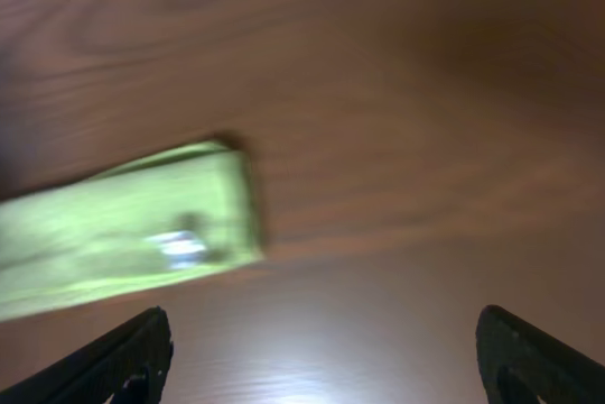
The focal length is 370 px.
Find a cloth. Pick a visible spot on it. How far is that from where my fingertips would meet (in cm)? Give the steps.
Where the fingertips would meet: pixel (317, 334), depth: about 9.5 cm
Cloth: pixel (64, 248), depth: about 32.6 cm
Forward = object depth - fingertip depth = 32.6 - 9.5 = 23.1 cm
Right of the fingertips: about -23.0 cm
Down from the fingertips: about 0.9 cm
Straight-line distance = sqrt(forward^2 + right^2 + down^2) = sqrt(23.1^2 + (-23.0)^2 + 0.9^2) = 32.6 cm
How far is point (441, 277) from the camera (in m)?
0.256
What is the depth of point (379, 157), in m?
0.269
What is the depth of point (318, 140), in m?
0.279
